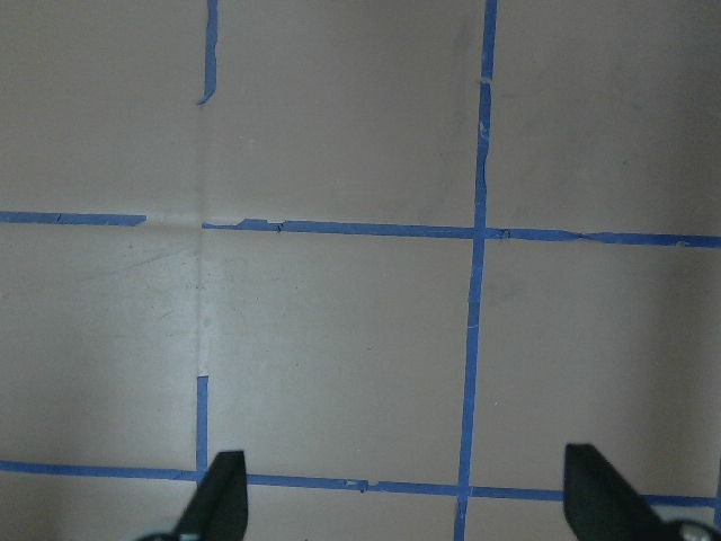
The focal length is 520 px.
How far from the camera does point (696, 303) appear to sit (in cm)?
46.5

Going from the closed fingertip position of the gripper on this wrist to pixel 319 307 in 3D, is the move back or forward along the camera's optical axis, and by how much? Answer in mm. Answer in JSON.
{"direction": "forward", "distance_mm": 316}

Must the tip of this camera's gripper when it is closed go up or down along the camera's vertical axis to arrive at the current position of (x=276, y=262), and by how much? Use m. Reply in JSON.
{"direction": "up", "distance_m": 0.065}

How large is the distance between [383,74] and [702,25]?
0.912ft

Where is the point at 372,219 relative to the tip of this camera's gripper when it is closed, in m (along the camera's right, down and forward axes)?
(-0.006, -0.103, 0.308)

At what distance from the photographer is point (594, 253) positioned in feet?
1.523

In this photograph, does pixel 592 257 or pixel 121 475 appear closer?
pixel 592 257

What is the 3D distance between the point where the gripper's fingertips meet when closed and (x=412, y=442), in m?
0.341

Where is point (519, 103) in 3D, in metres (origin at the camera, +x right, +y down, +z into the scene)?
(0.134, -0.144, 0.456)

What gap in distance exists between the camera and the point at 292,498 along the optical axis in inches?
19.32

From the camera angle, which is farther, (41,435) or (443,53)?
(41,435)

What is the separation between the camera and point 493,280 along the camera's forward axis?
1.538 ft

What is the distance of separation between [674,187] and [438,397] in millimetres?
280

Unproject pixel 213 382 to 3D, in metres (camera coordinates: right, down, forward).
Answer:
(-0.143, 0.108, 0.484)

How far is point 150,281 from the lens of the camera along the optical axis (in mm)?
479

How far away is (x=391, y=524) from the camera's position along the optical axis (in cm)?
49.0

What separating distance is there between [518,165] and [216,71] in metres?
0.280

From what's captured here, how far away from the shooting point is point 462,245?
0.467m

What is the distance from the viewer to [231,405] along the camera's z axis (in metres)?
0.485

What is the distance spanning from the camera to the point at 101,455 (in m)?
0.493

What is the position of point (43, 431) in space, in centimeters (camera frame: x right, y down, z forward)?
(-30.8, 15.6, 49.3)

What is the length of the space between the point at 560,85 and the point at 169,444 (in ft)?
1.585

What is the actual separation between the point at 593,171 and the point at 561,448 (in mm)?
252

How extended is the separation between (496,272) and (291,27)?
0.282 metres
